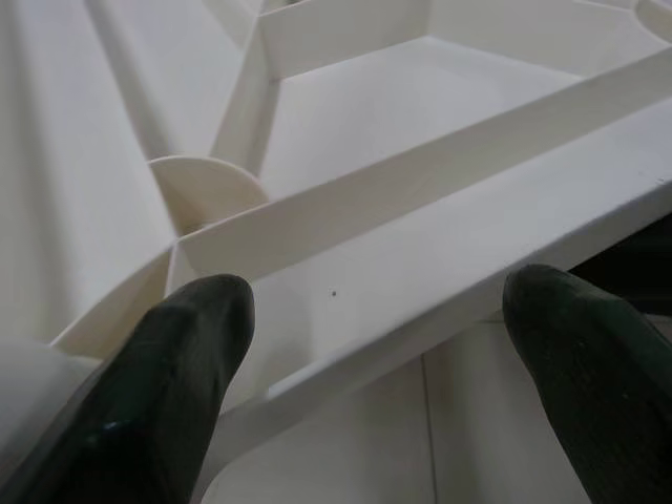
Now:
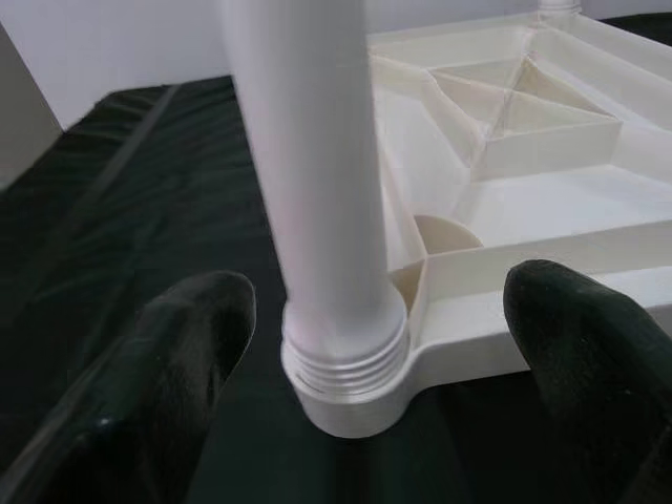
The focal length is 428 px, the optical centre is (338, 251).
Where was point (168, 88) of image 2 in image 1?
out of view
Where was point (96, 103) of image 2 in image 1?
out of view
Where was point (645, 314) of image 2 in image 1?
on the gripper
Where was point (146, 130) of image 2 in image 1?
out of view
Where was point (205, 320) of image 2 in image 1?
on the gripper
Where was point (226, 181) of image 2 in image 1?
out of view
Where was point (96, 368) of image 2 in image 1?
on the gripper
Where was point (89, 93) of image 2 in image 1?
out of view
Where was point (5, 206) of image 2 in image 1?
out of view
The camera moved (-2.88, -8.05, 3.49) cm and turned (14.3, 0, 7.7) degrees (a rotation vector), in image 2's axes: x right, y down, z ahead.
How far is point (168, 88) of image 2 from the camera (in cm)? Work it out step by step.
Same point in image 1: out of view, so can't triangulate
Depth: about 57.7 cm
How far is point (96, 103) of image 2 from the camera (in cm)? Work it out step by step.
Same point in image 1: out of view, so can't triangulate
Depth: about 57.7 cm
